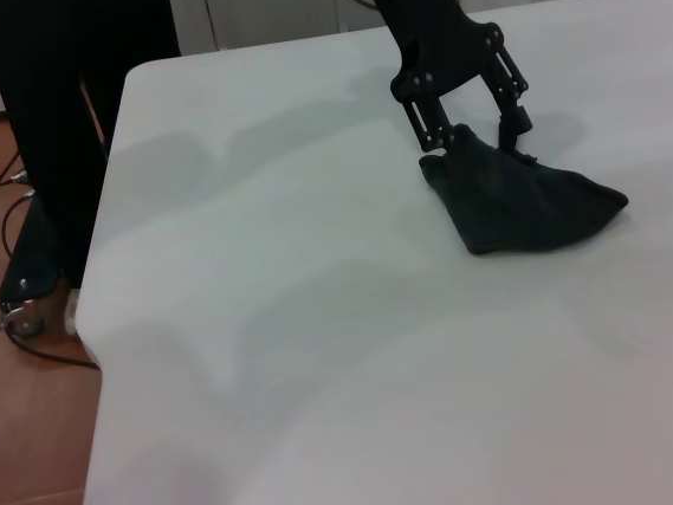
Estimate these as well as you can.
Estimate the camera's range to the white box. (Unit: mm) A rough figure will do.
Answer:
White box not found
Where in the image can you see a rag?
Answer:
(518, 199)
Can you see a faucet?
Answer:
No
